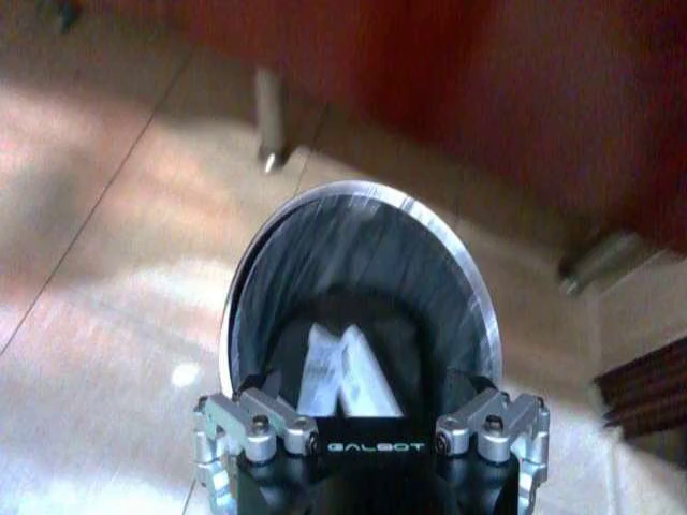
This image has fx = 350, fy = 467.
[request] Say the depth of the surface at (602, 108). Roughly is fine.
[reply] About 38 cm.
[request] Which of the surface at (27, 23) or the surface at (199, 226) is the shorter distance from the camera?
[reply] The surface at (199, 226).
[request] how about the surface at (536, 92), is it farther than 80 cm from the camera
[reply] No.
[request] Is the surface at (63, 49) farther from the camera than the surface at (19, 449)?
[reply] Yes.
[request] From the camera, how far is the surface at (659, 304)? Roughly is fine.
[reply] About 52 cm.
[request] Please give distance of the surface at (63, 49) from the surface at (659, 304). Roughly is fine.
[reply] About 110 cm.
